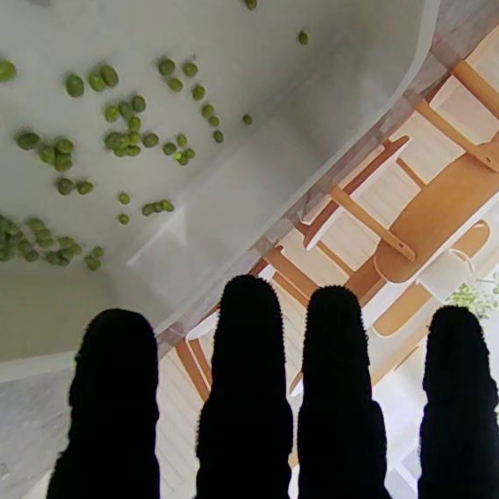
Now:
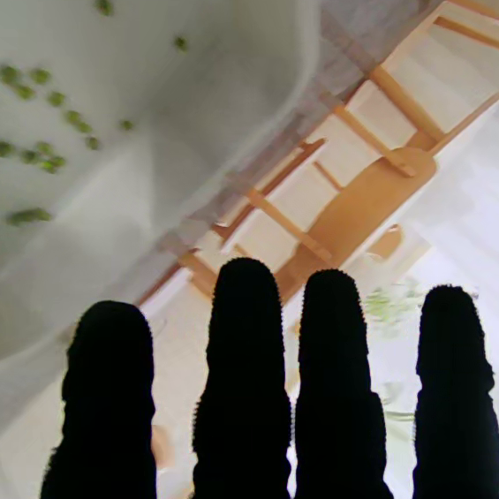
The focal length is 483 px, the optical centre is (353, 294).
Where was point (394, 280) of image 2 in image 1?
[480, 276]
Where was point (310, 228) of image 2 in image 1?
[392, 225]
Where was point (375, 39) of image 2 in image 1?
[462, 34]
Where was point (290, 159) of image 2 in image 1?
[373, 157]
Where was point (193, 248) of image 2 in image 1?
[279, 246]
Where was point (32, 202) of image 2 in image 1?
[163, 193]
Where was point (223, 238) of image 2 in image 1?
[307, 235]
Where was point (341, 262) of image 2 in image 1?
[425, 260]
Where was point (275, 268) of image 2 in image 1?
[357, 265]
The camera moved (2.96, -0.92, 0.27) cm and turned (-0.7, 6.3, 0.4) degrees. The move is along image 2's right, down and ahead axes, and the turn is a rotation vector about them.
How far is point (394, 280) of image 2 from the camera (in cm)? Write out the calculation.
Same point in image 1: (480, 276)
Lens distortion: small
With the camera's turn undone = (480, 276) rotated by (0.7, -6.3, -0.4) degrees = (425, 270)
Parallax in x = 425 − 394 = 31 px
Pixels from centre = 425 − 353 = 72 px
Depth = (focal length × move right − pixels from centre × move ahead) ÷ parallax = (483 × 2.96 − 72 × 0.27) ÷ 31 = (1429.68 − 19.44) ÷ 31 = 1410.24 ÷ 31 = 45.5 cm
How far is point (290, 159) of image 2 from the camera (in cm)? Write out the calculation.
Same point in image 1: (373, 157)
Lens distortion: small
With the camera's turn undone = (373, 157) rotated by (0.7, -6.3, -0.4) degrees = (319, 150)
Parallax in x = 319 − 290 = 29 px
Pixels from centre = 319 − 353 = -34 px
Depth = (focal length × move right − pixels from centre × move ahead) ÷ parallax = (483 × 2.96 − (-34) × 0.27) ÷ 29 = (1429.68 − (-9.18)) ÷ 29 = 1438.86 ÷ 29 = 49.6 cm
